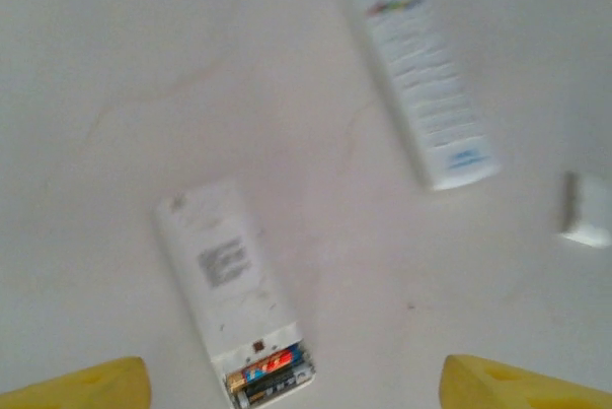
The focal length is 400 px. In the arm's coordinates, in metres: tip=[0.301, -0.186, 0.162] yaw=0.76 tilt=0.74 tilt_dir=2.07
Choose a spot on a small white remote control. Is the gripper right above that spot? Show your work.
Small white remote control: pixel (229, 284)
Spot straight below the gripper: (241, 352)
Error right in the image ≈ -0.008 m
Error up in the image ≈ 0.037 m
Image right, in the arm's axes = (cos(yaw), sin(yaw)) = (cos(0.76), sin(0.76)) = (0.725, 0.689)
Image up, in the arm's axes = (-sin(yaw), cos(yaw)) = (-0.689, 0.725)
Move = error right × image right + error up × image up = -0.008 × (0.725, 0.689) + 0.037 × (-0.689, 0.725) = (-0.031, 0.021) m
New position = tip + move = (0.301, -0.186) + (-0.031, 0.021) = (0.270, -0.165) m
Length of the move = √((-0.031)² + 0.021²) = 0.037 m
Lined up (within 0.02 m)? 0.037 ≥ 0.02, so no
